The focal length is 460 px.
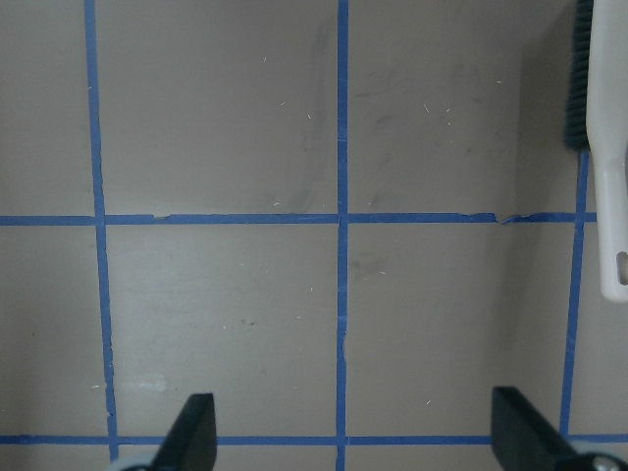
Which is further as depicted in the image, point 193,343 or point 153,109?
point 193,343

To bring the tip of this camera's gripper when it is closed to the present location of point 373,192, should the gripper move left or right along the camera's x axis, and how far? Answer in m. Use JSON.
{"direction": "right", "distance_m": 0.045}

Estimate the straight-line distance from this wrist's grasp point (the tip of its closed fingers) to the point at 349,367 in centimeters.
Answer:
32.8

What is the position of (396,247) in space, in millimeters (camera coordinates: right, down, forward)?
(82, 11, 460)

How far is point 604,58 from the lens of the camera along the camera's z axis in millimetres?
382

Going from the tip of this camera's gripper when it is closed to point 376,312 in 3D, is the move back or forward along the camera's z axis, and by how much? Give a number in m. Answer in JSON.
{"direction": "forward", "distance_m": 0.309}

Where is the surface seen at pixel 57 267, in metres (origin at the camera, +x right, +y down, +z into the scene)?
(-0.264, 0.031, 0.465)

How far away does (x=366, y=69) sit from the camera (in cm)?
43.6

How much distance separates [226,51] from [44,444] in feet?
1.500

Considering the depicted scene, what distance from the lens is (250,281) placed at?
1.528 ft

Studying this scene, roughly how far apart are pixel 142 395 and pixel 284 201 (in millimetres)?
256

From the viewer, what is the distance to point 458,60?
435 mm

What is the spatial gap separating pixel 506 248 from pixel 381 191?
0.140 meters

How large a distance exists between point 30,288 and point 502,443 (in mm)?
482

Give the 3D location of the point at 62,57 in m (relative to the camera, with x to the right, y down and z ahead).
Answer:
(-0.243, -0.173, 0.435)

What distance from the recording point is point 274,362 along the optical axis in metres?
0.478

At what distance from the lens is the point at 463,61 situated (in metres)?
0.435

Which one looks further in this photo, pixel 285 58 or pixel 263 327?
pixel 263 327

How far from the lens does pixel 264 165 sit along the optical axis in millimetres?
449

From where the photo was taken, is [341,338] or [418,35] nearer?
[418,35]

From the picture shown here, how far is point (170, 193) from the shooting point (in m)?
0.454

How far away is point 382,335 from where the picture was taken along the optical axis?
0.473 metres

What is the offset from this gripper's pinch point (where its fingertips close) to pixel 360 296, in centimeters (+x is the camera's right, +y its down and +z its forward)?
(3.4, 0.4, 30.7)

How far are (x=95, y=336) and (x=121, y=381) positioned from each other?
0.055 m

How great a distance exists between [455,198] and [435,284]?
8.9 centimetres
